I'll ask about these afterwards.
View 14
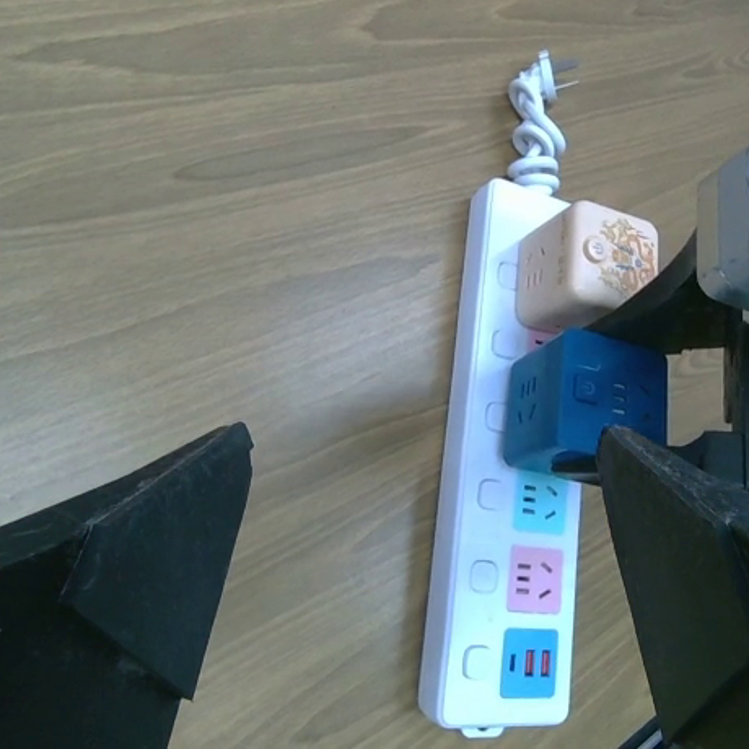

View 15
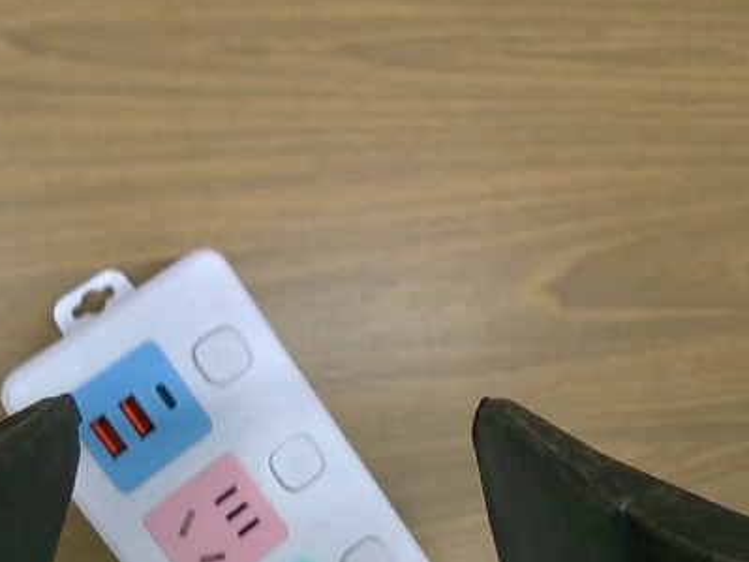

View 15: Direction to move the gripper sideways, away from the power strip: right.
